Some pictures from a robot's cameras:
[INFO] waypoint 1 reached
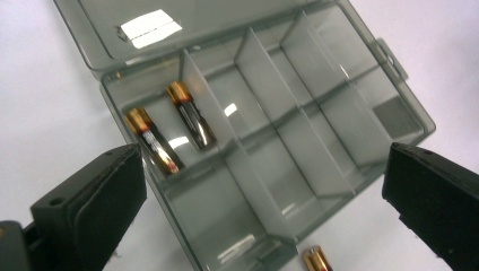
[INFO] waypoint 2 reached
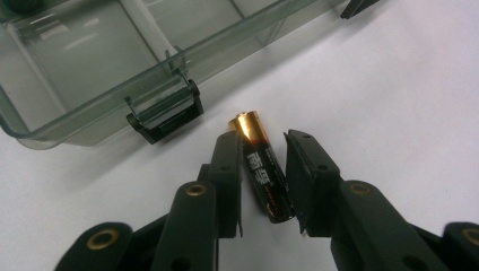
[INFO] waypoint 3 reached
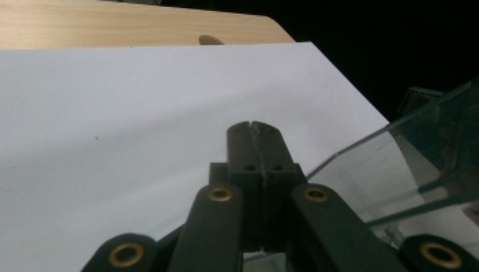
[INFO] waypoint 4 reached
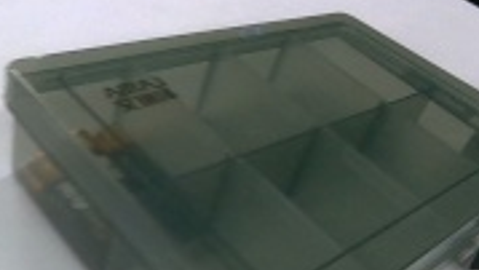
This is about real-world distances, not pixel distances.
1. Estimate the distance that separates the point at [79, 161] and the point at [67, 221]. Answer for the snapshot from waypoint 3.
My estimate is 4.0 cm.
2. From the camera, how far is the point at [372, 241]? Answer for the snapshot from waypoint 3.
5.7 cm from the camera.
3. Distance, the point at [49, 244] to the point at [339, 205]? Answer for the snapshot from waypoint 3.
Looks like 14.9 cm.
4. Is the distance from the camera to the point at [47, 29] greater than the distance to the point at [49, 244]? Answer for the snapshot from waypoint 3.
Yep
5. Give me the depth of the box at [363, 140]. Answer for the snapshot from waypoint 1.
I'd say 18.6 cm.
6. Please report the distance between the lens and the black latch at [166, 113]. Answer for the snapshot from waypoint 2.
The depth is 8.8 cm.
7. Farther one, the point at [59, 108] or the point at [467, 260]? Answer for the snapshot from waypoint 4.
My answer is the point at [467, 260].
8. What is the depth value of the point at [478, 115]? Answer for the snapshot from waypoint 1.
The point at [478, 115] sits about 26.8 cm away.
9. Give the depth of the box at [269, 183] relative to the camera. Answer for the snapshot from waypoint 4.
I'd say 19.0 cm.
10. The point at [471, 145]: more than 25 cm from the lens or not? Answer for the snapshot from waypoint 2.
Nope
